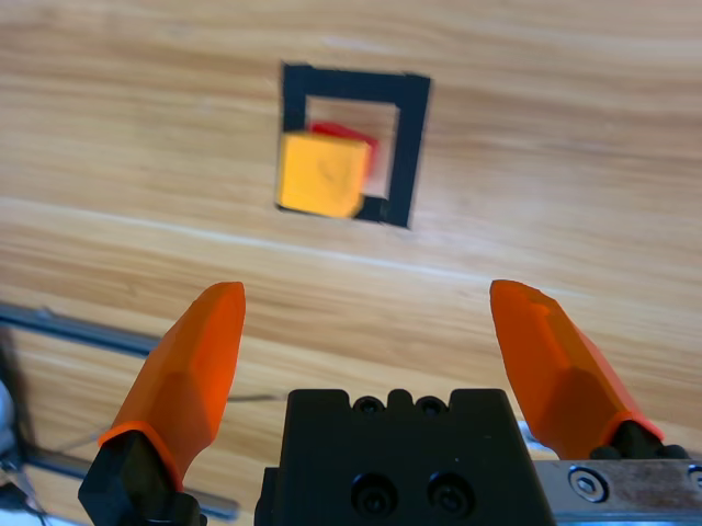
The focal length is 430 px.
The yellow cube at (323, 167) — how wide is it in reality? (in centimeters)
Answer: Something like 4.6 cm.
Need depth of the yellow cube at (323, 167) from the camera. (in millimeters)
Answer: Estimated at 230 mm.
